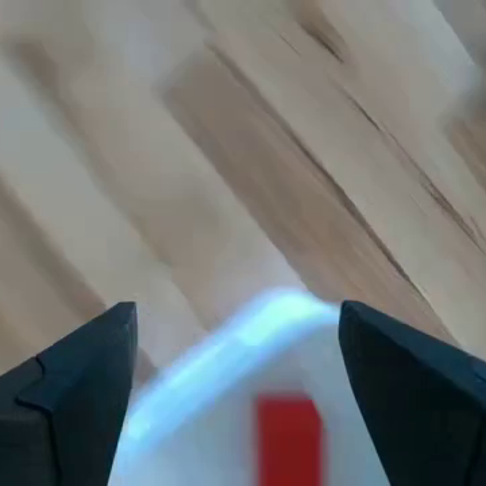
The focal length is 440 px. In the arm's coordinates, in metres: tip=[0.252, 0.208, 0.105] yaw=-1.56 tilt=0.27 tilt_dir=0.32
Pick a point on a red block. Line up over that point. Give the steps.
Red block: pixel (288, 416)
Spot straight below the gripper: (241, 257)
Error right in the picture ≈ 0.023 m
Error up in the picture ≈ -0.074 m
Picture right, in the arm's axes = (cos(yaw), sin(yaw)) = (cos(-1.56), sin(-1.56)) = (0.011, -1.000)
Picture up, in the arm's axes = (-sin(yaw), cos(yaw)) = (1.000, 0.011)
Move = error right * picture right + error up * picture up = 0.023 * (0.011, -1.000) + (-0.074) * (1.000, 0.011) = (-0.074, -0.024) m
Goal = tip + move = (0.252, 0.208) + (-0.074, -0.024) = (0.178, 0.184) m
Distance to move = sqrt((-0.074)^2 + (-0.024)^2) = 0.078 m
Already lined up (within 0.02 m)? 0.078 >= 0.02, so no
